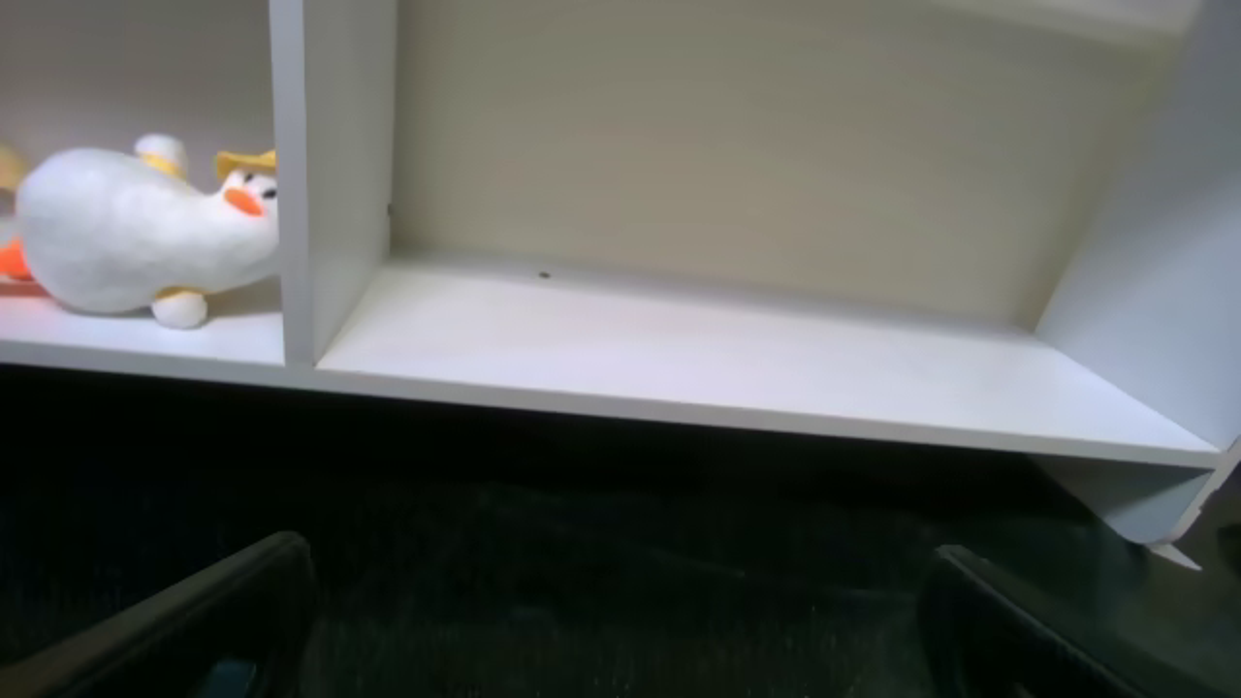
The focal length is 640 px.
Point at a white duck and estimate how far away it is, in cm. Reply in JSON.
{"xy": [136, 243], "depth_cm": 29.2}
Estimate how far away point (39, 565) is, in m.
0.292
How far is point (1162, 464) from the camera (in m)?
0.422
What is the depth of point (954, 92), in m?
0.459
